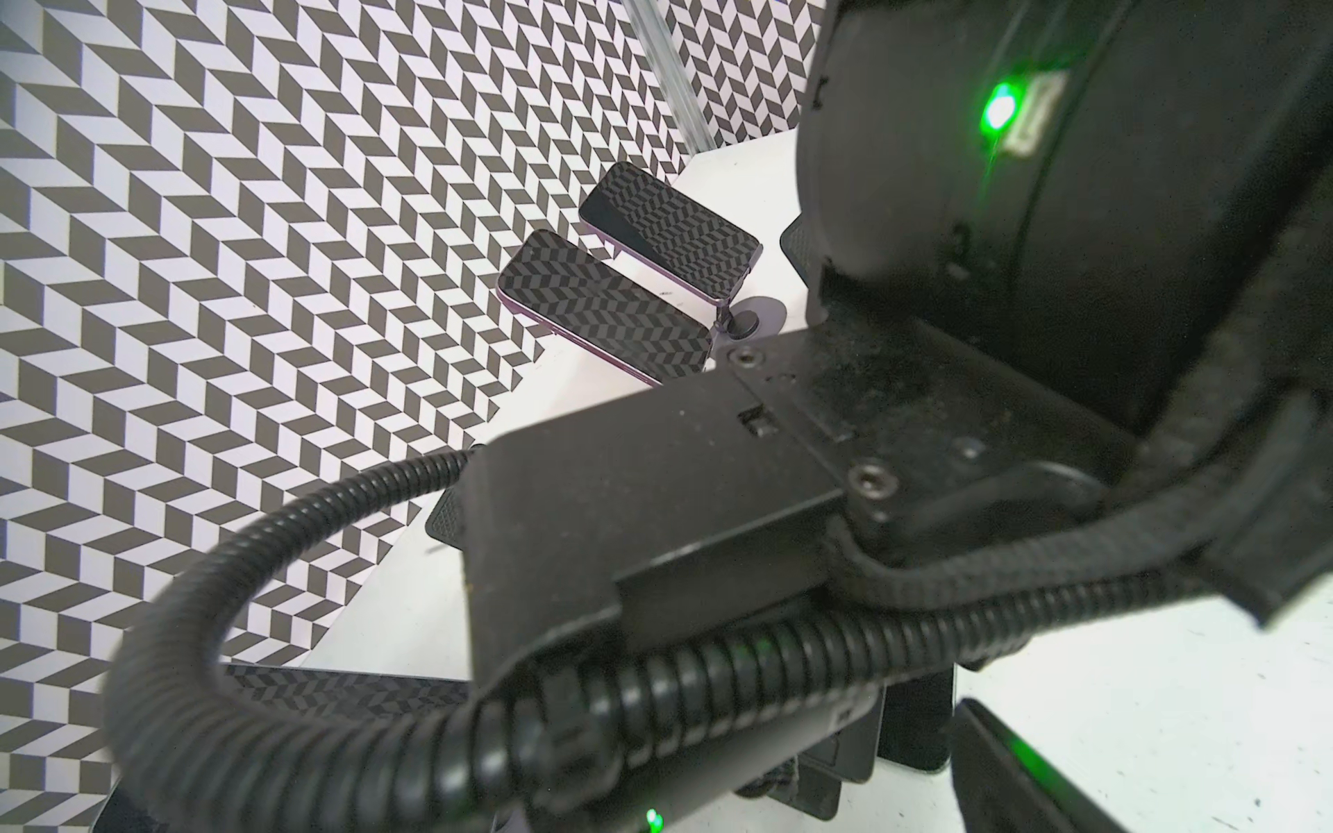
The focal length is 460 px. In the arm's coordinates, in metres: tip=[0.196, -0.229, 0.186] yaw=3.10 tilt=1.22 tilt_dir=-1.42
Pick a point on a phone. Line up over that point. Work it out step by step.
Phone: at (557, 284)
Spot straight below the gripper: (714, 724)
Offset right in the image ~ -0.128 m
Offset up in the image ~ 0.274 m
Image right, in the arm's axes = (cos(yaw), sin(yaw)) = (cos(3.10), sin(3.10)) = (-0.999, 0.042)
Image up, in the arm's axes = (-sin(yaw), cos(yaw)) = (-0.042, -0.999)
Move = offset right * image right + offset up * image up = -0.128 * (-0.999, 0.042) + 0.274 * (-0.042, -0.999) = (0.116, -0.279) m
New position = tip + move = (0.196, -0.229) + (0.116, -0.279) = (0.312, -0.508) m
Distance to move = sqrt(0.116**2 + (-0.279)**2) = 0.302 m
Lined up to begin with (within 0.02 m)? 0.302 >= 0.02, so no
